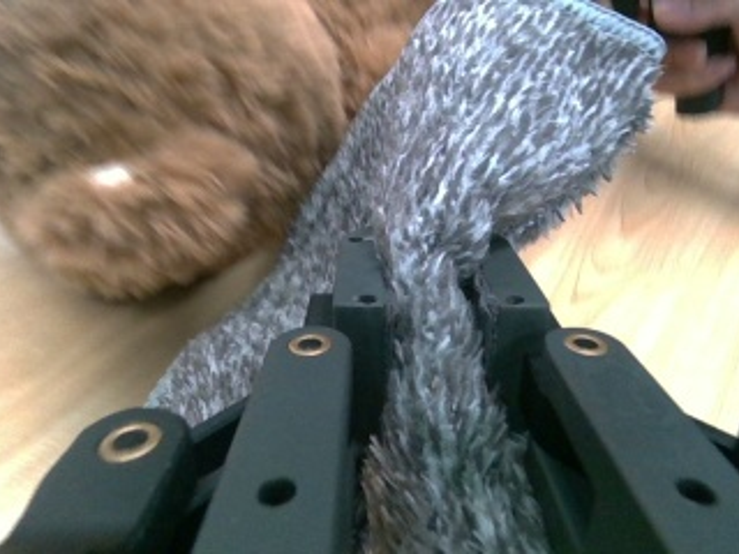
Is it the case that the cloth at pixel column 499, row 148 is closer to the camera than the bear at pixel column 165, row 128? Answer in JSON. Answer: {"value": true}
